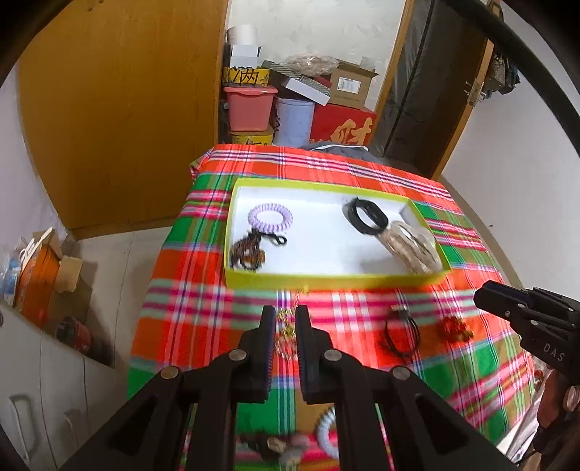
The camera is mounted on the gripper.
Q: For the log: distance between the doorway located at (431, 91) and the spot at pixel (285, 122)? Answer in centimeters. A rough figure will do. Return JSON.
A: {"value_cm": 151}
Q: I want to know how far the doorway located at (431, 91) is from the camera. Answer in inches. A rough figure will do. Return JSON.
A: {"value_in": 48}
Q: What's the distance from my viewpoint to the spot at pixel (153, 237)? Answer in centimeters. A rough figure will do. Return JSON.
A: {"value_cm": 85}
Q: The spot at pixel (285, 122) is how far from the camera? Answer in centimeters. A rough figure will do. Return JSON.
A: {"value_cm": 92}
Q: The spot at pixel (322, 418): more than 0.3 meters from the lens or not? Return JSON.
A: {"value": false}
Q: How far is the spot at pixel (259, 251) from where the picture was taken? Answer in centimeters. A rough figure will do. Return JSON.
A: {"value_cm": 24}
